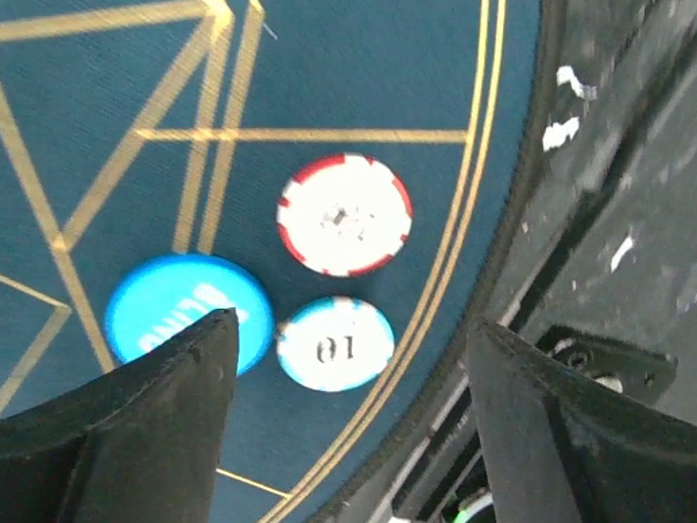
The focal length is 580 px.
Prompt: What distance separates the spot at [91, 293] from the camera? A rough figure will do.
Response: It's about 18 centimetres away.

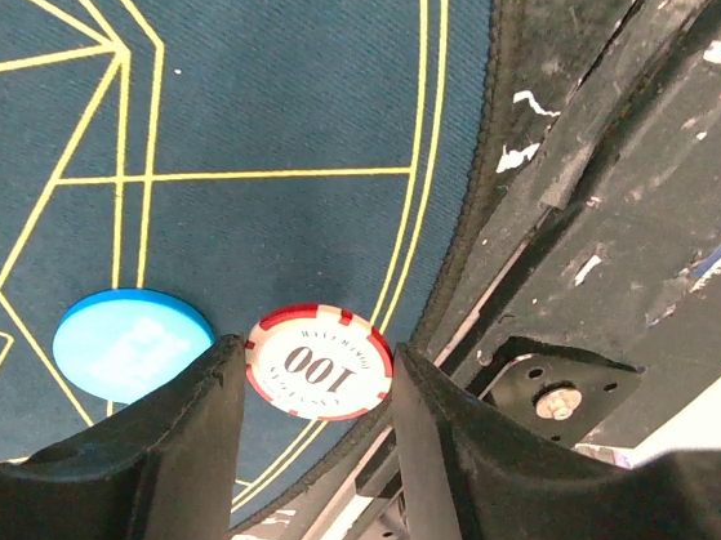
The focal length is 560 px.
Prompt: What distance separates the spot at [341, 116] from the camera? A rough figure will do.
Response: It's about 14 centimetres away.

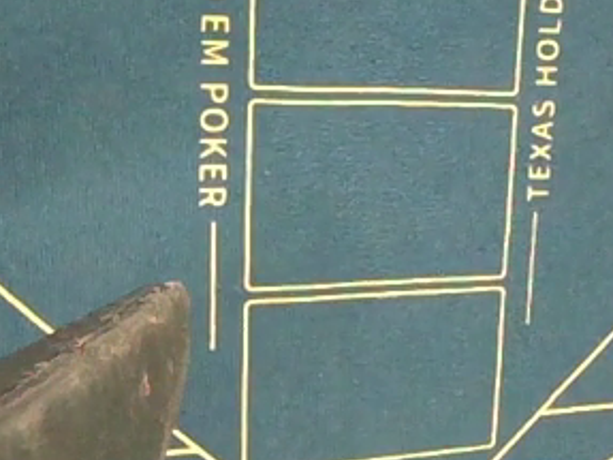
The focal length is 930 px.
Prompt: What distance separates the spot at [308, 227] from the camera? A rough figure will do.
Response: It's about 30 centimetres away.

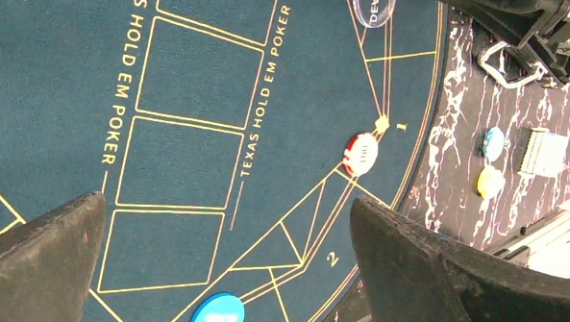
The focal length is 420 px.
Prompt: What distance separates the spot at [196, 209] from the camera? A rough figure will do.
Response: It's about 30 centimetres away.

